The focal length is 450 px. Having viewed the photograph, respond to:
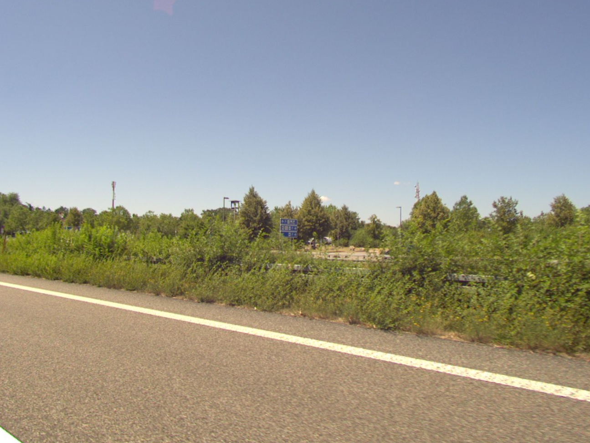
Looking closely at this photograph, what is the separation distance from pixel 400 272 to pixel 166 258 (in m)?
6.87

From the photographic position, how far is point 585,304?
616 centimetres

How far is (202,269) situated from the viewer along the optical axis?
10.8 meters

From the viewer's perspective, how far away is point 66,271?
45.2 ft

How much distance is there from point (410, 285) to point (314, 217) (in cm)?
5809

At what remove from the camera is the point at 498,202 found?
150 ft

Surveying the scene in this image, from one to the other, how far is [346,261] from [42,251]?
12657mm

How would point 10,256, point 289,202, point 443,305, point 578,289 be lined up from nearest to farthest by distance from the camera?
1. point 578,289
2. point 443,305
3. point 10,256
4. point 289,202

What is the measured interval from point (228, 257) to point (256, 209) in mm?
52934

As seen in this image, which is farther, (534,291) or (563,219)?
(563,219)

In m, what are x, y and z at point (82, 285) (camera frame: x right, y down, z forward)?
(-6.12, 1.80, 12.65)

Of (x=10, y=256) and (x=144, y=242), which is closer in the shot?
(x=144, y=242)

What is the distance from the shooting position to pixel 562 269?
6825mm

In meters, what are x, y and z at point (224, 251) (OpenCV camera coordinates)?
(-1.73, 0.70, 10.95)

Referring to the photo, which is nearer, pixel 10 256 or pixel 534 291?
pixel 534 291

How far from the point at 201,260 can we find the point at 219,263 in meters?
0.63

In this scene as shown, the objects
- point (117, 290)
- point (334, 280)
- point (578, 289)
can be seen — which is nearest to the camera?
point (578, 289)

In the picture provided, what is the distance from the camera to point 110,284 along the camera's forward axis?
11.7m

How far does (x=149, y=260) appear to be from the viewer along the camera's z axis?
12853 mm

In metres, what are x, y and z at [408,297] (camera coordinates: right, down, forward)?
(1.85, 1.21, 7.59)

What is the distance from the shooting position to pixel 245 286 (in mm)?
9247

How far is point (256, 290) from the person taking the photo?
9.59m

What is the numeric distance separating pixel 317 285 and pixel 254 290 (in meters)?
1.40
